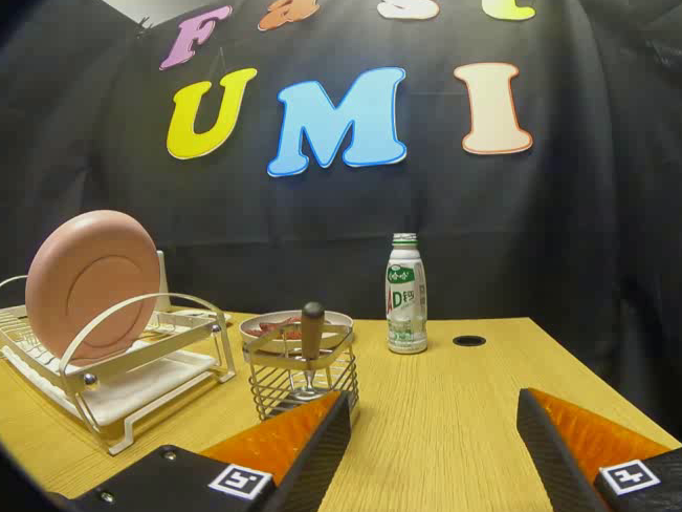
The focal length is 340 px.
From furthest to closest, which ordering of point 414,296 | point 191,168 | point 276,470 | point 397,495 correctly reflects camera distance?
point 191,168, point 414,296, point 397,495, point 276,470

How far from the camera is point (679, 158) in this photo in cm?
37.9

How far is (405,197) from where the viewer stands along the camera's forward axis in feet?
2.441

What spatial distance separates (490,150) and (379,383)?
619 millimetres

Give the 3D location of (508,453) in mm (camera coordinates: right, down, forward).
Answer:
(111, 169, 191)

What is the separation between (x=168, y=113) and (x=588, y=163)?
1.247 meters

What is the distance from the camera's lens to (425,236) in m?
0.730

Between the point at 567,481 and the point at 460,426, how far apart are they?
0.686 ft

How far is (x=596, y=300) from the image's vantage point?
0.593 m

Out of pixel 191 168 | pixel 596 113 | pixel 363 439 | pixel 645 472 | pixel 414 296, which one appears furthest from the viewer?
pixel 191 168

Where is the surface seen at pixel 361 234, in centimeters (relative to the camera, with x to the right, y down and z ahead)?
(4.6, -5.5, 77.0)

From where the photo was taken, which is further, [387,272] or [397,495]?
[387,272]

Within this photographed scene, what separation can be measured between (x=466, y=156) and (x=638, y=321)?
571 millimetres

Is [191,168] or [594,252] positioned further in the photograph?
[191,168]

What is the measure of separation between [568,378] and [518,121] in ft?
2.181

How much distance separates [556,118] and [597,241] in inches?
14.16

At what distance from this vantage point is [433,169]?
2.388ft

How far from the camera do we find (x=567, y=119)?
24.47 inches

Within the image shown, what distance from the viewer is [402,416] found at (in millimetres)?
280

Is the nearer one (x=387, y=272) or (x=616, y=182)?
(x=387, y=272)

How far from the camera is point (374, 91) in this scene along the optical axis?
30.37 inches

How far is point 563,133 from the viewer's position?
24.87 inches

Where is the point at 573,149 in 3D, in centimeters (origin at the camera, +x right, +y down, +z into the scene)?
(51.2, -29.2, 61.9)
